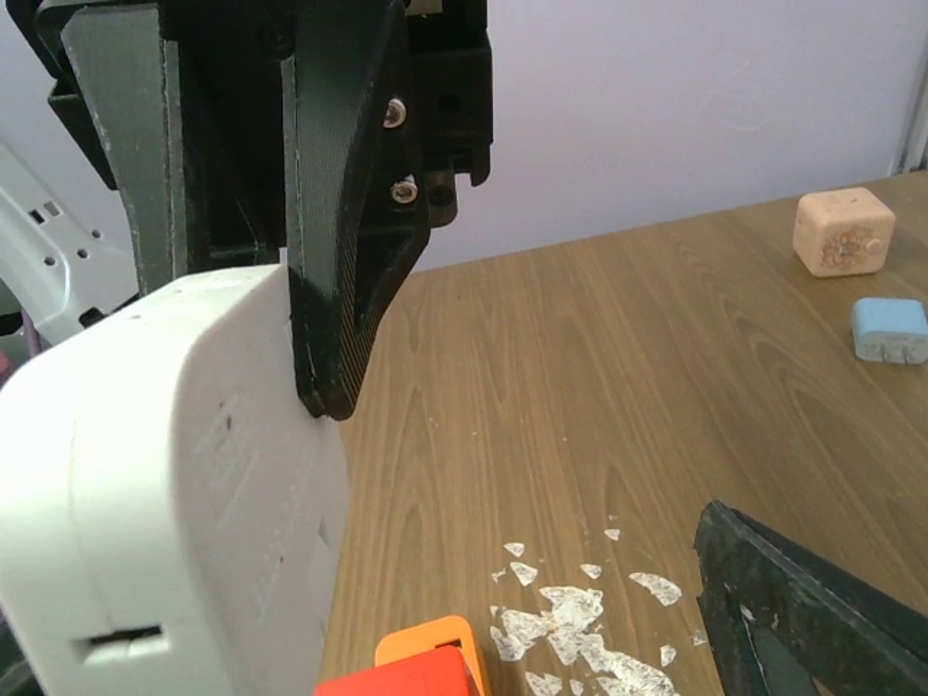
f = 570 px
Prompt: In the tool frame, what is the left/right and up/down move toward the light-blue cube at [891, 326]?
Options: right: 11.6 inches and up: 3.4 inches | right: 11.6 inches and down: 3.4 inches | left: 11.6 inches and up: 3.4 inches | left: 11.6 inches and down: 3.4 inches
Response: right: 11.6 inches and down: 3.4 inches

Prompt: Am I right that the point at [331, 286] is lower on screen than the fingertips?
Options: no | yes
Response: no

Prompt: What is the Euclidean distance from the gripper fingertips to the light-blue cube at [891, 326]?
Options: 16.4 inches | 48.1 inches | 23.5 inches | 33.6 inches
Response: 16.4 inches

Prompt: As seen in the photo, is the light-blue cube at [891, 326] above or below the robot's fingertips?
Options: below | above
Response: above

